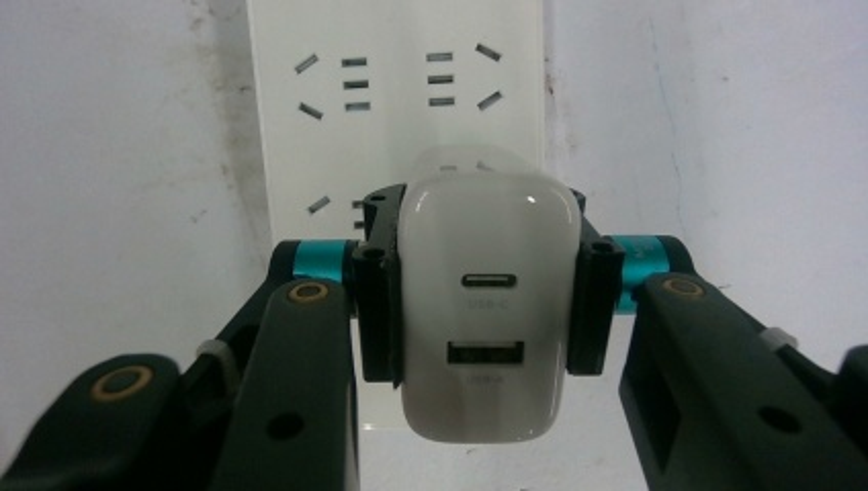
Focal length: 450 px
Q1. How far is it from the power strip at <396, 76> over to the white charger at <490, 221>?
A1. 6.9 centimetres

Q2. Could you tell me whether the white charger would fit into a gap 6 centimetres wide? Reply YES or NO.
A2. YES

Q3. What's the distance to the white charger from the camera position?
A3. 8.4 centimetres

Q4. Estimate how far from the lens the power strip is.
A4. 13.1 centimetres

